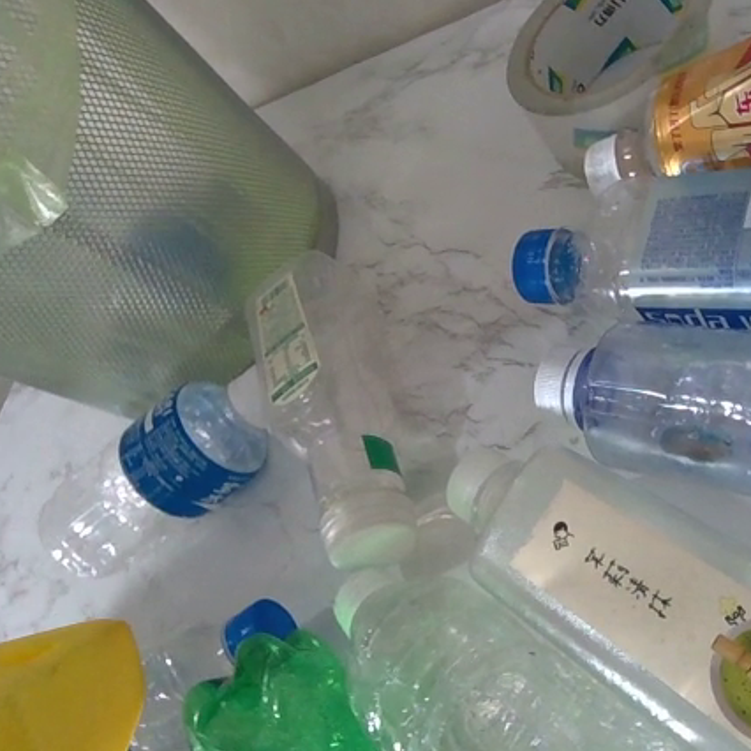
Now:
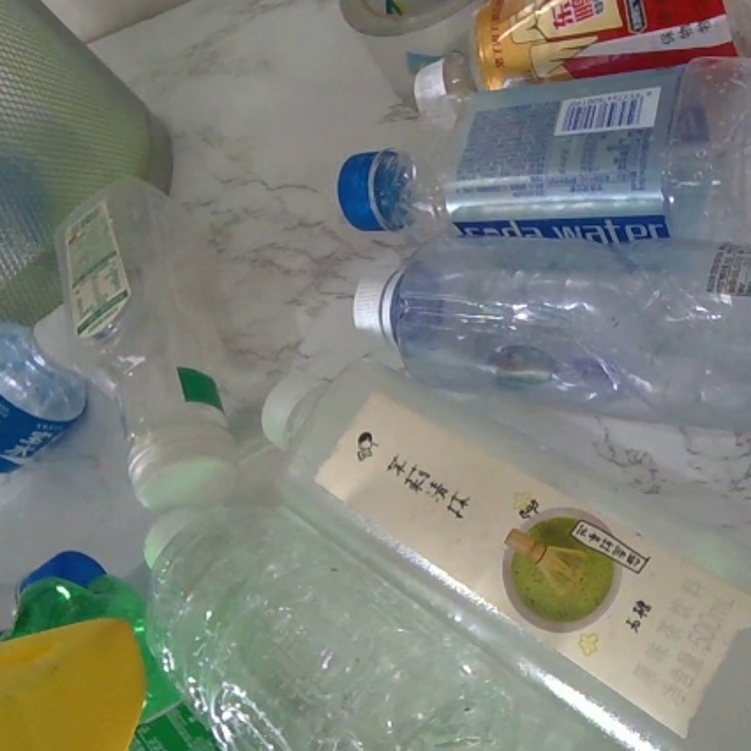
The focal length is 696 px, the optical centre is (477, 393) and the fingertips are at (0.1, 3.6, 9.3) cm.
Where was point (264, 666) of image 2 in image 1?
[477, 749]
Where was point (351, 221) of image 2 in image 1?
[522, 294]
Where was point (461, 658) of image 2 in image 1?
out of view
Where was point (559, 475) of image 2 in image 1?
out of view
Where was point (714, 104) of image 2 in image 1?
out of view
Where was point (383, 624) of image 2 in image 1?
[589, 718]
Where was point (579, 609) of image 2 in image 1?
out of view
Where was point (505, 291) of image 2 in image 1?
[697, 386]
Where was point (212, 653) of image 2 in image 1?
[421, 727]
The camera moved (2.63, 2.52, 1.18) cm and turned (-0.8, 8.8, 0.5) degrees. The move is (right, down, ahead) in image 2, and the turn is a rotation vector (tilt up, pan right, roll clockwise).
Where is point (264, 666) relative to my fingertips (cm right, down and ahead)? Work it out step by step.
Match in image 1: (477, 749)
Lens distortion: small
Without the rotation = (477, 749) rotated by (0.8, -8.8, -0.5) degrees = (373, 741)
Parallax in x = 373 - 264 = 109 px
Pixels from centre = 373 - 477 = -104 px
Depth = (focal length * move right - pixels from centre * move ahead) / parallax = (696 * 2.63 - (-104) * 1.18) / 109 = (1830.48 - (-122.72)) / 109 = 1953.2 / 109 = 17.9 cm
Right of the camera = (x - centre x) * depth / focal length = (264 - 477) * 17.9 / 696 = -5.5 cm
Down from the camera = (y - centre y) * depth / focal length = (666 - 393) * 17.9 / 696 = 7.0 cm
From the fingertips = (right, down, depth) - fingertips = (-5.5, 7.0, 17.9) - (0.1, 3.6, 9.3) = (-5.6, 3.4, 8.6) cm
Between the fingers? no
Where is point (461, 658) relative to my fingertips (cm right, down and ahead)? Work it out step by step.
Match in image 1: out of view, so can't triangulate
Estimated depth: about 17.2 cm
Right of the camera = (x - centre x) * depth / focal length = (461 - 477) * 17.2 / 696 = -0.4 cm
Down from the camera = (y - centre y) * depth / focal length = (658 - 393) * 17.2 / 696 = 6.5 cm
From the fingertips = (right, down, depth) - fingertips = (-0.4, 6.5, 17.2) - (0.1, 3.6, 9.3) = (-0.5, 2.9, 7.9) cm
Between the fingers? no
